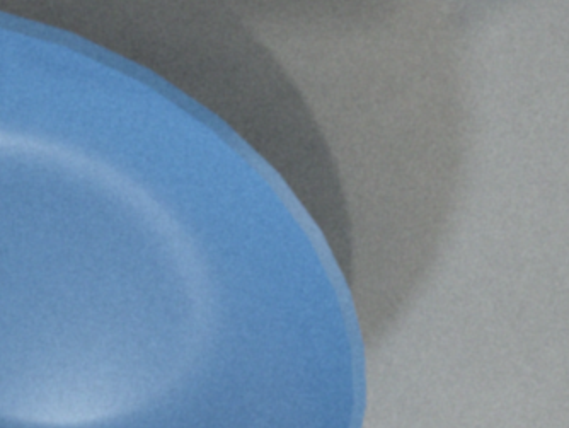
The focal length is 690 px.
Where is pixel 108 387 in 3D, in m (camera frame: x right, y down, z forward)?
(-0.050, 0.050, 0.203)

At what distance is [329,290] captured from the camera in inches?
5.91

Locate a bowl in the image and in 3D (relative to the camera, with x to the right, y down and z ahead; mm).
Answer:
[51, 318], at (-63, 28, 193)

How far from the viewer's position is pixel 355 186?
175mm

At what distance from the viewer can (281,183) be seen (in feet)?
0.45

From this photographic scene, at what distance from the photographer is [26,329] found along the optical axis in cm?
19.5

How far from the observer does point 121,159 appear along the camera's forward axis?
167 millimetres

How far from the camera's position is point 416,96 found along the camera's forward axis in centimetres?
16.4

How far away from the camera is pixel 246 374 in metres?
0.19

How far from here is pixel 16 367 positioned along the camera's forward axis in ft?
0.66
